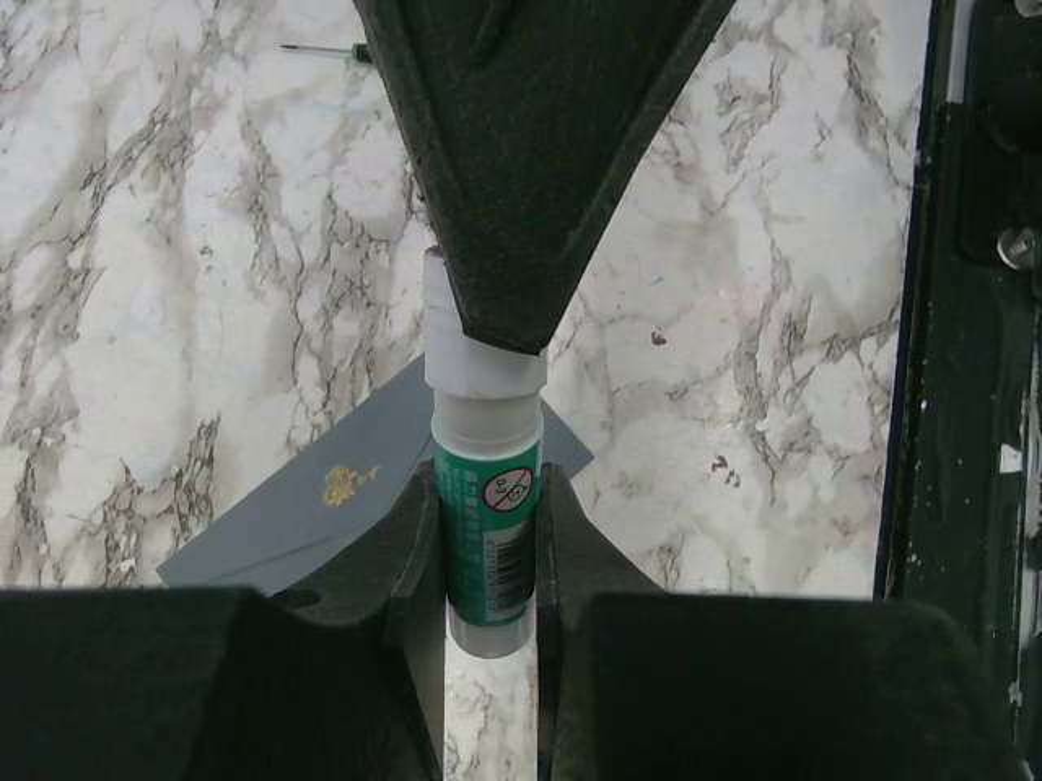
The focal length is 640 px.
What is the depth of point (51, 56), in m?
0.414
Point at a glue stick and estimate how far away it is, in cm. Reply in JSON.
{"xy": [485, 423], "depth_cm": 10.2}
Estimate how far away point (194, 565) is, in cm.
34.2
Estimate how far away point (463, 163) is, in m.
0.079
